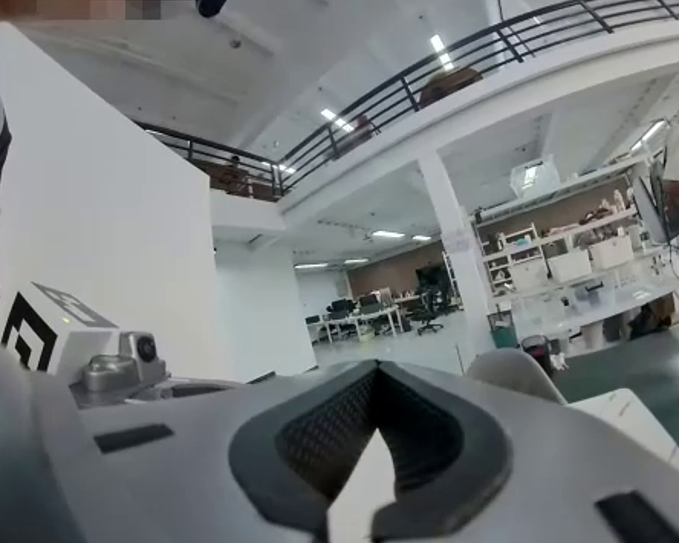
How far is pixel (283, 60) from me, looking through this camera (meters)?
Depth: 3.223 m.
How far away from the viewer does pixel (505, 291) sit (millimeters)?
Maybe 1856 mm.
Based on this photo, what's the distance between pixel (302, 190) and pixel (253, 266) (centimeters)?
About 201.0 cm.
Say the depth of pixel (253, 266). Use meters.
4.432 m or so.
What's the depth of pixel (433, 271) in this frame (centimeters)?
Roughly 579.3 cm.
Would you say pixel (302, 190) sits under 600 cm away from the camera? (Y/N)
Y
